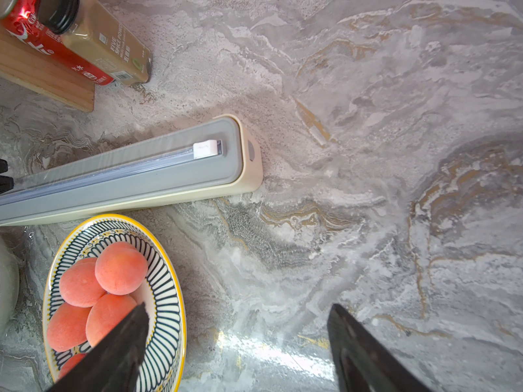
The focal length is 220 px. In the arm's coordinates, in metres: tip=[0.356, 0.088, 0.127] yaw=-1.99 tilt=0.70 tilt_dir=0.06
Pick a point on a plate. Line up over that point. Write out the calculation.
Plate: pixel (107, 229)
Spot straight below the gripper: (282, 269)
Gap right in the image ≈ -0.201 m
Gap up in the image ≈ 0.032 m
Image right, in the arm's axes = (cos(yaw), sin(yaw)) = (cos(-1.99), sin(-1.99)) = (-0.407, -0.913)
Image up, in the arm's axes = (-sin(yaw), cos(yaw)) = (0.913, -0.407)
Move = gap right × image right + gap up × image up = -0.201 × (-0.407, -0.913) + 0.032 × (0.913, -0.407) = (0.111, 0.170) m
Target = tip + move = (0.356, 0.088) + (0.111, 0.170) = (0.467, 0.258) m
Length of the move = √(0.111² + 0.170²) = 0.203 m
Lined up before moving (within 0.02 m)? 0.203 ≥ 0.02, so no
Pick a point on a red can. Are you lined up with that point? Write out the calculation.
Red can: pixel (15, 12)
Spot straight below the gripper: (282, 269)
Gap right in the image ≈ -0.221 m
Gap up in the image ≈ 0.218 m
Image right, in the arm's axes = (cos(yaw), sin(yaw)) = (cos(-1.99), sin(-1.99)) = (-0.407, -0.913)
Image up, in the arm's axes = (-sin(yaw), cos(yaw)) = (0.913, -0.407)
Move = gap right × image right + gap up × image up = -0.221 × (-0.407, -0.913) + 0.218 × (0.913, -0.407) = (0.289, 0.113) m
Target = tip + move = (0.356, 0.088) + (0.289, 0.113) = (0.645, 0.201) m
Length of the move = √(0.289² + 0.113²) = 0.310 m
Lined up (within 0.02 m)? 0.310 ≥ 0.02, so no
